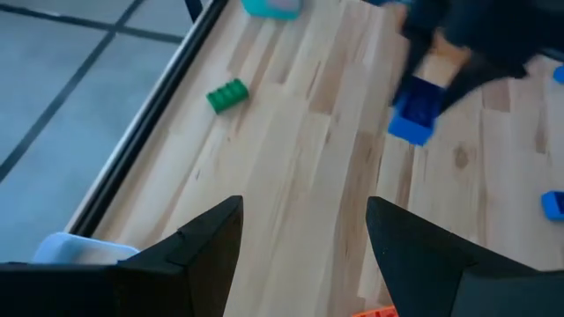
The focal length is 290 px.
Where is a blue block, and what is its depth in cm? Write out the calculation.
Location: (418, 106)
Endpoints: (397, 103), (435, 119)
Apparent size = √((435 - 397)² + (119 - 103)²) = 41 px
Physical size ≈ 3.4 cm
Distance from the camera = focal length · physical size / apparent size = 290 · 3.4 / 41 = 24.0 cm
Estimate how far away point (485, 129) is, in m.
0.431
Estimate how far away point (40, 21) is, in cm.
209.8
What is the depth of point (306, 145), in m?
0.439
